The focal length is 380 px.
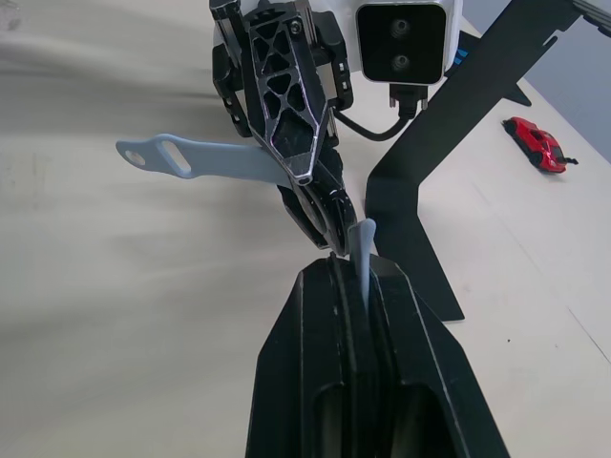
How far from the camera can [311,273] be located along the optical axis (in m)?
0.079

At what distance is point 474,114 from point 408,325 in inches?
8.88

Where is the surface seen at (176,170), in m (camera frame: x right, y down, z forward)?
(-0.050, -0.023, 0.149)

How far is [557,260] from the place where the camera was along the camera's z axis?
1.206ft

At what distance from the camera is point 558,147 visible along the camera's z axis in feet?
1.614

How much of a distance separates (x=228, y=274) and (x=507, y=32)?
199 millimetres

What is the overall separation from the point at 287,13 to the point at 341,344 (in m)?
0.132

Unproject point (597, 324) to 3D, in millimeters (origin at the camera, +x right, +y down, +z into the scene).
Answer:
(256, 85, 330)

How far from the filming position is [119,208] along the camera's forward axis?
0.206 m

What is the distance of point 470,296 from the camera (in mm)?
282

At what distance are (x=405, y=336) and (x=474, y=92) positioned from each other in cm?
21.7

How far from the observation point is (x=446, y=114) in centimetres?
24.9

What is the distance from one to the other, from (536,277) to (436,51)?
24.8cm

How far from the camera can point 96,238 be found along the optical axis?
0.191 meters

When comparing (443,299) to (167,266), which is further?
(443,299)

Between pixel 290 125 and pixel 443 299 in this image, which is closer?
pixel 290 125

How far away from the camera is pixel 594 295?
35.8cm

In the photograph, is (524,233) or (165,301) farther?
(524,233)

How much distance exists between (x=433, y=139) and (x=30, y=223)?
0.248m

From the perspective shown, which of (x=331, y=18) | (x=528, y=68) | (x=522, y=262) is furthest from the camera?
(x=522, y=262)

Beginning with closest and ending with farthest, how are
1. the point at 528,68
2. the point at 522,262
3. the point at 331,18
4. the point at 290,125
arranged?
the point at 290,125
the point at 331,18
the point at 528,68
the point at 522,262

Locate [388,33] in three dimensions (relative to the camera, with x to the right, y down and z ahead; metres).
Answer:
(0.039, -0.091, 0.177)

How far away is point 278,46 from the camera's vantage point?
136mm
